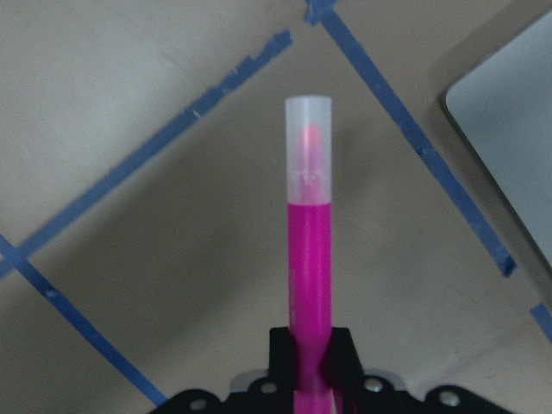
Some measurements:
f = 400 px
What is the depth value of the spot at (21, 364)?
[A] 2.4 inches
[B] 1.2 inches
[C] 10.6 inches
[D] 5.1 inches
[C]

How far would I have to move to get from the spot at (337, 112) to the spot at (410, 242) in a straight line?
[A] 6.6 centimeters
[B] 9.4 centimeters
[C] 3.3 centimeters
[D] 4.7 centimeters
[B]

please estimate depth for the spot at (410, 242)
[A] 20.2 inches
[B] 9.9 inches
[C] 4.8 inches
[B]

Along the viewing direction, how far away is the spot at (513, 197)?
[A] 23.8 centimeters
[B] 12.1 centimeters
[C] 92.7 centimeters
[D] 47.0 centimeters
[A]

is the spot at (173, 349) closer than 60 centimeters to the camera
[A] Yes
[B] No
[A]

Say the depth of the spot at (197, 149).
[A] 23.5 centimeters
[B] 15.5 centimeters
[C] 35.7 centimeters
[A]

